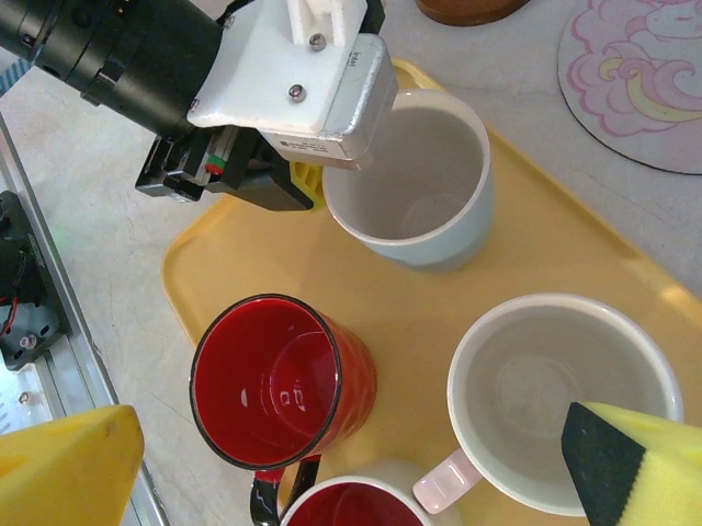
the pink handle located at (448, 482) camera depth	18.2 cm.
pixel (555, 481)-pixel (29, 434) closer to camera	Pixel (29, 434).
depth at pixel (523, 203)	28.6 cm.
pixel (24, 436)/pixel (679, 73) farther from lens	Pixel (679, 73).
dist the pink handle located at (448, 482) to pixel (24, 436)	15.9 cm.
depth of pixel (178, 422)	33.0 cm.
